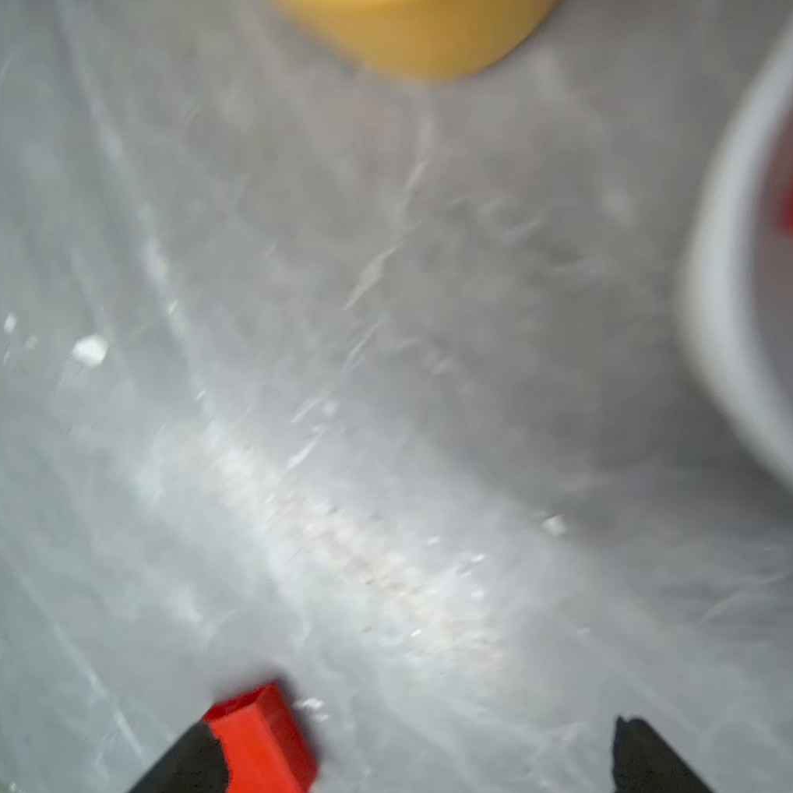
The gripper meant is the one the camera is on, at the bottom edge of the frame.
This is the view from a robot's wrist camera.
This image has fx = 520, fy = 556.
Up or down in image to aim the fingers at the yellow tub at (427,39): Up.
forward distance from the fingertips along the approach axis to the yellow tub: 8.7 cm.
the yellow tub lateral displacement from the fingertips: Right by 0.5 cm.
